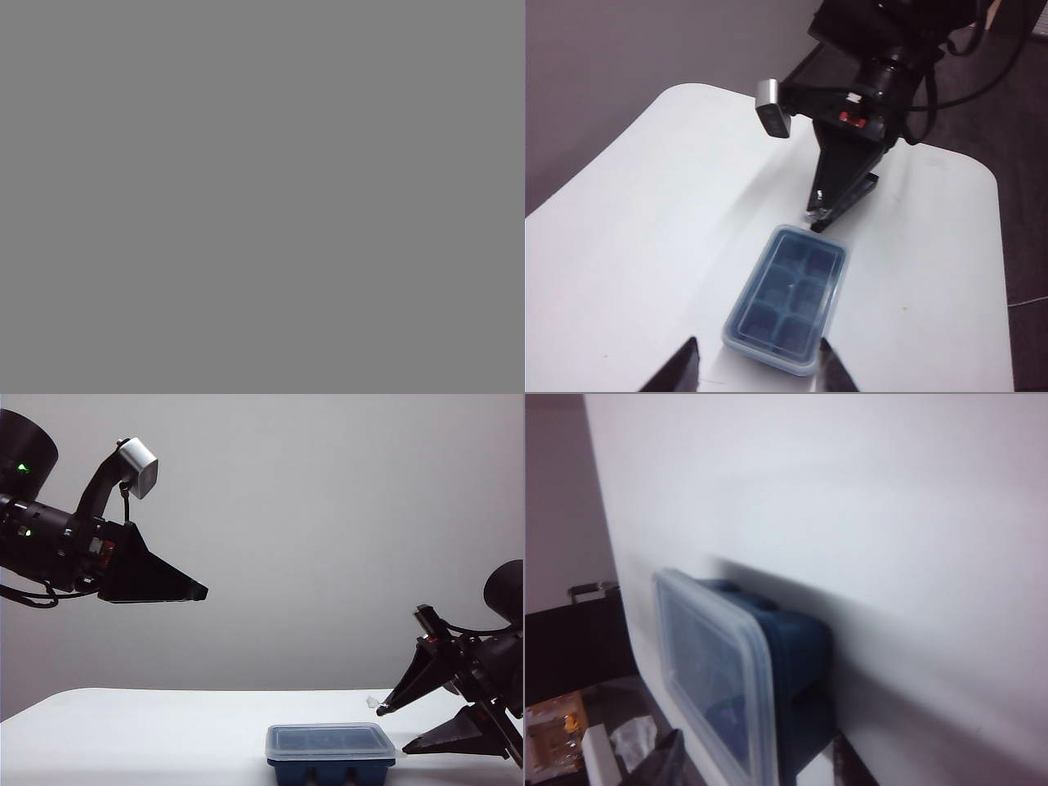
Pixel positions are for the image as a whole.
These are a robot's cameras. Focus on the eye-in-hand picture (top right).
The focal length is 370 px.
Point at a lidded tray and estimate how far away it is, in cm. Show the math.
Location: (787, 298)
Endpoints: (764, 363), (816, 233)
Size in pixels = √((816 − 764)² + (363 − 233)²) = 140 px
Physical size ≈ 10.7 cm
Distance from the camera = focal length × physical size / size in pixels = 370 × 10.7 / 140 = 28.3 cm
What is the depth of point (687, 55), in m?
1.057
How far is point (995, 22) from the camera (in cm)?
259.1
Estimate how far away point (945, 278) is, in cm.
34.1
